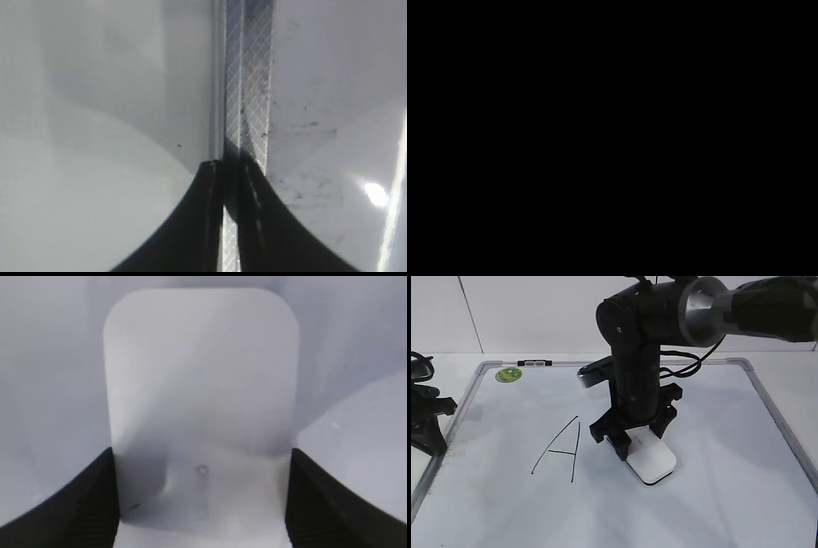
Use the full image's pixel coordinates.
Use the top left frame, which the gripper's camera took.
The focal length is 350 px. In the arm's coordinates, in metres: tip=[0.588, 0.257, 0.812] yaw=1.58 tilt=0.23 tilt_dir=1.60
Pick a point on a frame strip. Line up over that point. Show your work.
Frame strip: pixel (248, 49)
Where the gripper would land: (224, 183)
Gap right in the image ≈ 0.007 m
Gap up in the image ≈ 0.050 m
Image right, in the arm's axes = (cos(yaw), sin(yaw)) = (cos(1.58), sin(1.58)) = (-0.009, 1.000)
Image up, in the arm's axes = (-sin(yaw), cos(yaw)) = (-1.000, -0.009)
Move = gap right × image right + gap up × image up = 0.007 × (-0.009, 1.000) + 0.050 × (-1.000, -0.009) = (-0.050, 0.007) m
New position = tip + move = (0.588, 0.257) + (-0.050, 0.007) = (0.538, 0.264) m
Distance to move = √((-0.050)² + 0.007²) = 0.050 m
Already lined up (within 0.02 m)? 0.050 ≥ 0.02, so no
